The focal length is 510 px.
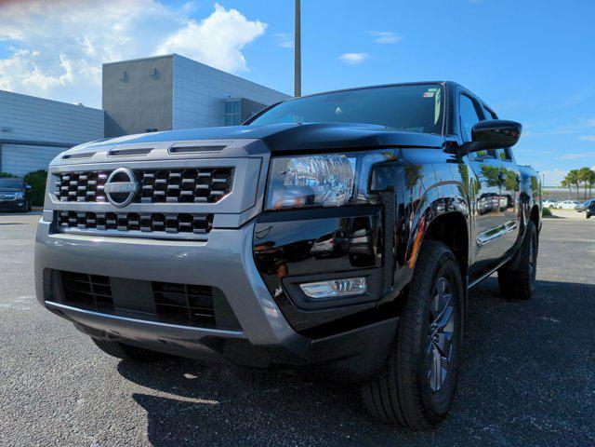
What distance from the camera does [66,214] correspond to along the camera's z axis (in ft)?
7.75

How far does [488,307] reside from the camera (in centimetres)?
462

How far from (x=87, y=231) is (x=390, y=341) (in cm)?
135

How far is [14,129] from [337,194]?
3510 centimetres

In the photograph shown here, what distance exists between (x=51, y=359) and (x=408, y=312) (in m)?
2.27

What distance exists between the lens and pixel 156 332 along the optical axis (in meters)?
1.98

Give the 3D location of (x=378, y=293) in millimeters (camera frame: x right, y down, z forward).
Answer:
(299, 258, 1879)

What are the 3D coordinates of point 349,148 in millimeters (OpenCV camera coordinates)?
(198, -287, 1958)

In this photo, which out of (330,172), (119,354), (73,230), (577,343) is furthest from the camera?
(577,343)

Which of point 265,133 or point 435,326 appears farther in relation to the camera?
point 435,326

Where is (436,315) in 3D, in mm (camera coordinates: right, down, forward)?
(638, 420, 2346)

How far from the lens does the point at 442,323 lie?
2.41 m

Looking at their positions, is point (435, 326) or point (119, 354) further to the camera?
point (119, 354)

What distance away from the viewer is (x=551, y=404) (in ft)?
8.25

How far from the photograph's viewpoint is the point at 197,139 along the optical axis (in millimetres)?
2045

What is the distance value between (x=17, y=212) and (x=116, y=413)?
2281 cm

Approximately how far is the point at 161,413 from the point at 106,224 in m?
0.93

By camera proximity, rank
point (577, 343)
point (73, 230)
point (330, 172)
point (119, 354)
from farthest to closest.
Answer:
point (577, 343) > point (119, 354) > point (73, 230) > point (330, 172)

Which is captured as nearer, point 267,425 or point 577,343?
point 267,425

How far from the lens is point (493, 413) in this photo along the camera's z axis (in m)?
2.40

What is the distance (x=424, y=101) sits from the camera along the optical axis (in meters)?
3.23

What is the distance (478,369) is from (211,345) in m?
1.81

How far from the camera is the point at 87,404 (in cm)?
248
